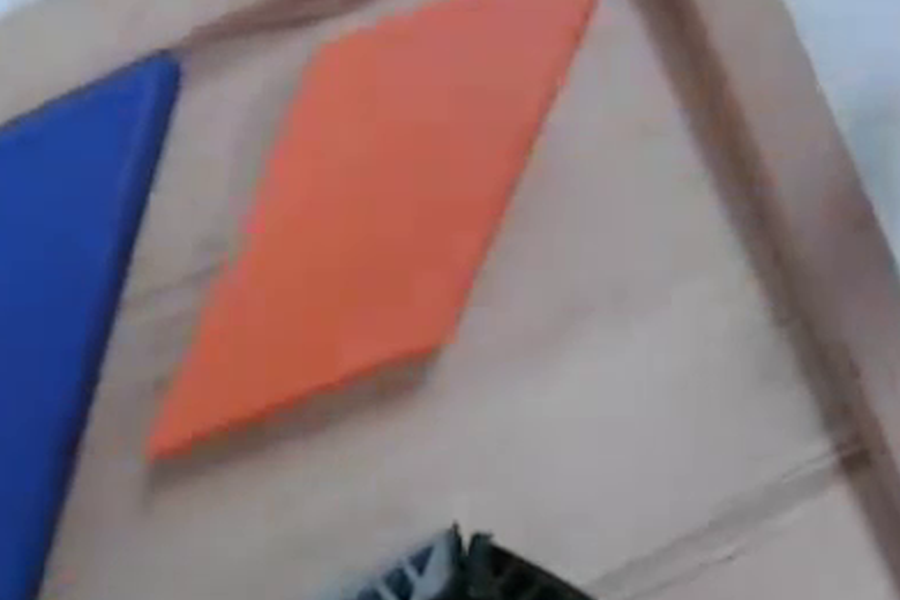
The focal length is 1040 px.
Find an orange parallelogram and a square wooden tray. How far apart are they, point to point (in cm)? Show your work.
Orange parallelogram: at (402, 144), depth ≈ 11.5 cm
Square wooden tray: at (691, 405), depth ≈ 12.6 cm
Offset across the image ≈ 4.5 cm
Depth offset = 12.6 - 11.5 = 1.1 cm
Total distance = sqrt(offset across the image^2 + depth offset^2) = sqrt(4.5^2 + 1.1^2) = 4.6 cm
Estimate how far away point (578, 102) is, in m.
0.12
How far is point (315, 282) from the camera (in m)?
0.12
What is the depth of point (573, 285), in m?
0.12
